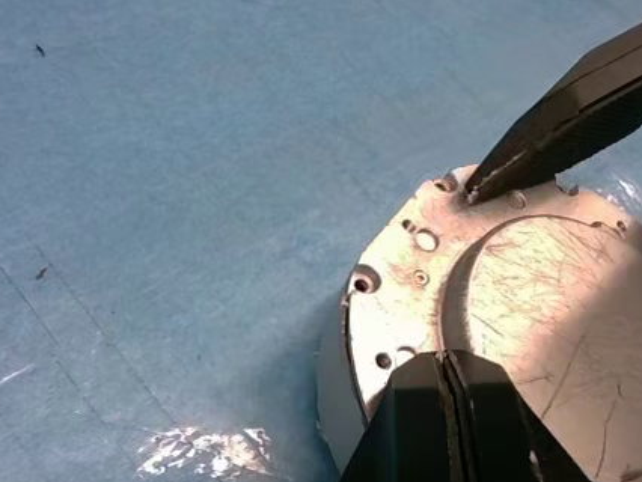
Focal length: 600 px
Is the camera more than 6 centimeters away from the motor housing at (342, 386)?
Yes.
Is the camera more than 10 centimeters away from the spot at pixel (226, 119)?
Yes.
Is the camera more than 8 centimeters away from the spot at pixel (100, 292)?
Yes.
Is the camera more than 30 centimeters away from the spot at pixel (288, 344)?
No.
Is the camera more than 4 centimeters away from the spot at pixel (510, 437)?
Yes.
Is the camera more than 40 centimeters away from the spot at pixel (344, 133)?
No.
